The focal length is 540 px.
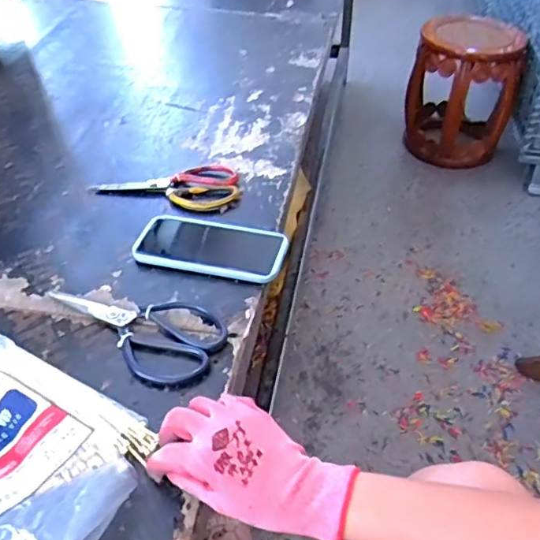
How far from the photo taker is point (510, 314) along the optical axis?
1260 mm

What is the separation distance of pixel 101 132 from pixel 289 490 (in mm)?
675

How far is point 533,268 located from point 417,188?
0.424 metres

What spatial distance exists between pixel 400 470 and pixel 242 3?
3.534ft

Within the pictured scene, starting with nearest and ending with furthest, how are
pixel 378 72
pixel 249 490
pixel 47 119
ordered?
pixel 249 490, pixel 47 119, pixel 378 72

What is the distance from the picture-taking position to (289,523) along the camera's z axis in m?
0.369

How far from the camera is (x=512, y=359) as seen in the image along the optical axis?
1.150m

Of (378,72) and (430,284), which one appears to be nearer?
(430,284)

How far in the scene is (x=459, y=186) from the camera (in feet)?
5.245

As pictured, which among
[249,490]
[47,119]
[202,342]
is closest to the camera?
[249,490]

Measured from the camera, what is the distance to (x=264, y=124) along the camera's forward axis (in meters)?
0.857

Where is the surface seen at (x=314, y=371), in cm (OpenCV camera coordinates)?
(9.8, 22.3, 117.1)

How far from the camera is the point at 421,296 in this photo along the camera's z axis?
52.30 inches

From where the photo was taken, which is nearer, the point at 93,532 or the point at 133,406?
the point at 93,532

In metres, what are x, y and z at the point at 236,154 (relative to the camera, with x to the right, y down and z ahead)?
(-0.047, -0.168, 0.800)

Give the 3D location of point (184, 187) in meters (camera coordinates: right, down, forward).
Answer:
(-0.112, -0.109, 0.731)

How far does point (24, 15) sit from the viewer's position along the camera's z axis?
3.950 feet

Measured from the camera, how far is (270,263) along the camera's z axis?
0.612 m

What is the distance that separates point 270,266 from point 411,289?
2.686 feet

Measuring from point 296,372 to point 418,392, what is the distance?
0.857 feet

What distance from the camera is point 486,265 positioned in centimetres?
138.6

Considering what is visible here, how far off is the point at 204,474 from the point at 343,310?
36.60 inches
